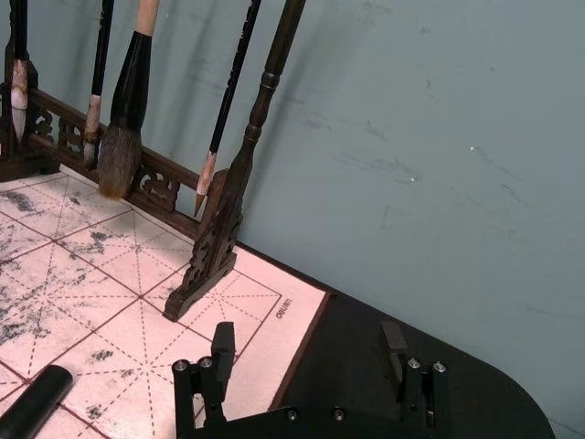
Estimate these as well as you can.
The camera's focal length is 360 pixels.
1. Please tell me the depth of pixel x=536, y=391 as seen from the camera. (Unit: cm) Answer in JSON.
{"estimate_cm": 41.2}
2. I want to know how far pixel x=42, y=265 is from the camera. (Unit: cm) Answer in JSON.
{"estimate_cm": 30.0}
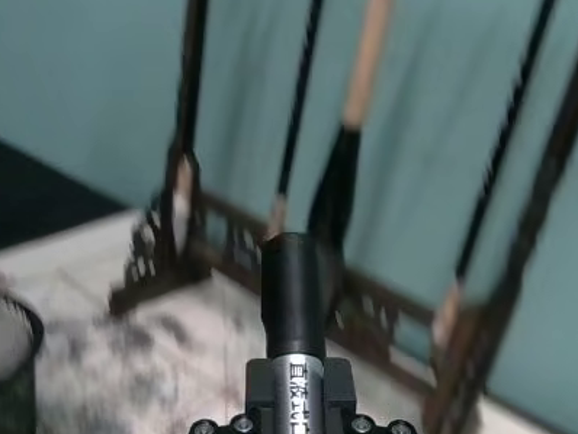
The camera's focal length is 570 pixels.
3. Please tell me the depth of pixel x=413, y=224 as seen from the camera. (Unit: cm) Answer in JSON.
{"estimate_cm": 45.2}
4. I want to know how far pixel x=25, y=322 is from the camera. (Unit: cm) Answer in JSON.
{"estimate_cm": 26.8}
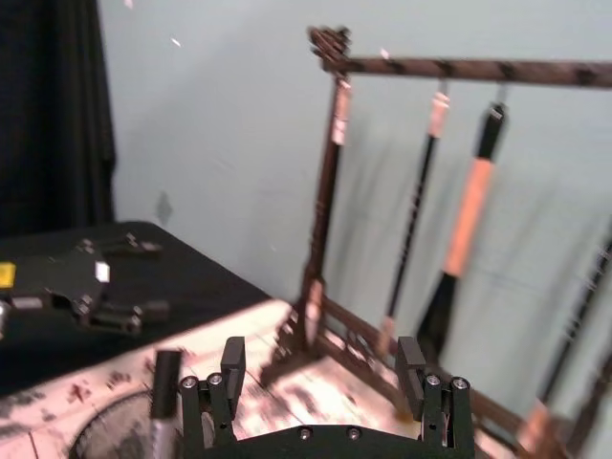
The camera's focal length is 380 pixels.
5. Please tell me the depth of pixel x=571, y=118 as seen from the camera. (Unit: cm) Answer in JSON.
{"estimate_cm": 32.1}
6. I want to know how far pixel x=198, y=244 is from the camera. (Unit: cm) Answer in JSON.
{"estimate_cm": 80.2}
